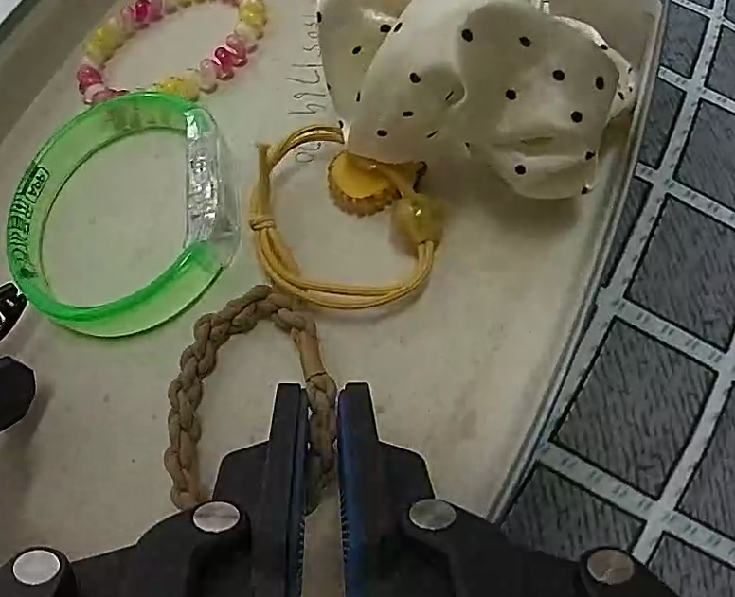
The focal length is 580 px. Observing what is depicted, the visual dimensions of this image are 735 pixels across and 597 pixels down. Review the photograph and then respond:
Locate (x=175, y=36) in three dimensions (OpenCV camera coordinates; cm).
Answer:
(-6.9, -9.6, 19.0)

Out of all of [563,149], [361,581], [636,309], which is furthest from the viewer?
[636,309]

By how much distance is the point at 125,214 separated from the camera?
16.5 cm

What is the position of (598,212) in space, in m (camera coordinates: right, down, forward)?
(0.062, -0.022, 0.146)

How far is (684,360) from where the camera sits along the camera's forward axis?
0.137 m

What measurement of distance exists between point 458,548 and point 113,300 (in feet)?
0.399

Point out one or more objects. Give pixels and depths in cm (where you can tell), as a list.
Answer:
- braided tan hair tie (229, 378)
- green bangle (120, 227)
- yellow hair tie (343, 227)
- beige tray (608, 218): 12.2 cm
- polka-dot scrunchie (485, 66): 10.9 cm
- pink-yellow bead bracelet (174, 40)

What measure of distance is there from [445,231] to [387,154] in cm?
2.6

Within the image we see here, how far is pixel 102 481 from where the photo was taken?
138mm

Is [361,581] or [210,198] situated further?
[210,198]

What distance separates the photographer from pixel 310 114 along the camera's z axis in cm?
16.9

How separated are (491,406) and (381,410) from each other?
26 mm

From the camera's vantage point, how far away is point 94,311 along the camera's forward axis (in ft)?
0.473

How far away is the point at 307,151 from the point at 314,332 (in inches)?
2.15

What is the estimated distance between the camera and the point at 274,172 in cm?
16.3

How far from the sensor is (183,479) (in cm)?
13.4

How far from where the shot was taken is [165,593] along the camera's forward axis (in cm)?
6.2

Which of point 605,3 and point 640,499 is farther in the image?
point 605,3
